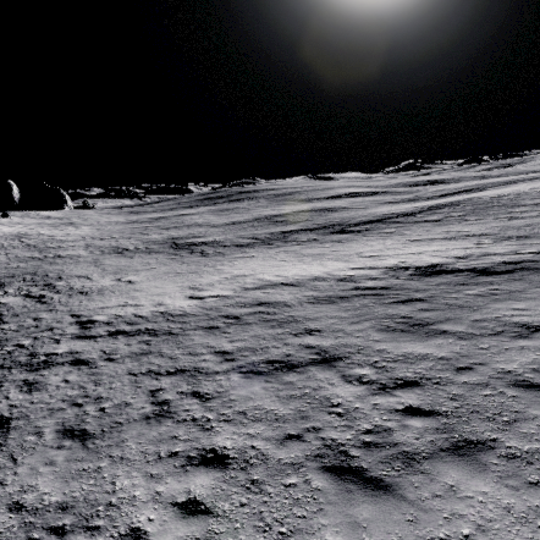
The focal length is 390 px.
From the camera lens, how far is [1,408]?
977 centimetres

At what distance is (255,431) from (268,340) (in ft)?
14.9

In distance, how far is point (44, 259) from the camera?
33.6 m

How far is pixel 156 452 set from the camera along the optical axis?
702cm

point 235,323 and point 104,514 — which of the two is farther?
point 235,323

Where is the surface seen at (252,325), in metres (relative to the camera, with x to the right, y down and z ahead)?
(-0.60, 1.91, 13.20)

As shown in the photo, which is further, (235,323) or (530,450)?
(235,323)

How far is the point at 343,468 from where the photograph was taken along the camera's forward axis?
232 inches

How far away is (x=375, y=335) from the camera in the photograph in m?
10.8

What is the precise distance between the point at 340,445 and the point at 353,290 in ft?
32.3

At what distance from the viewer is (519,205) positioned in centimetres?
2720

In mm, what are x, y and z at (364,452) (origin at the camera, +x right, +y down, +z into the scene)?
(1522, 2945, 6163)

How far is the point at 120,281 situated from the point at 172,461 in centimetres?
1892

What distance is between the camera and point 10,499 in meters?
6.39

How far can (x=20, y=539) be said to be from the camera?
5.51 m

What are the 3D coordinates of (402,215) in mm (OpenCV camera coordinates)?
(11379, -4596, 33526)

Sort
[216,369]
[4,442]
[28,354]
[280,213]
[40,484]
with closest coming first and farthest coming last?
[40,484]
[4,442]
[216,369]
[28,354]
[280,213]

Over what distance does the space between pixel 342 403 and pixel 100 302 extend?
614 inches

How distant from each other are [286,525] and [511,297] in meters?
10.4

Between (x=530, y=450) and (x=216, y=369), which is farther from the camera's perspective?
(x=216, y=369)

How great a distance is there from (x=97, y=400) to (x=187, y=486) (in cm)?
444

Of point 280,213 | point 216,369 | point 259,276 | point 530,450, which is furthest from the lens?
point 280,213

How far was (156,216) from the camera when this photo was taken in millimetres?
74530
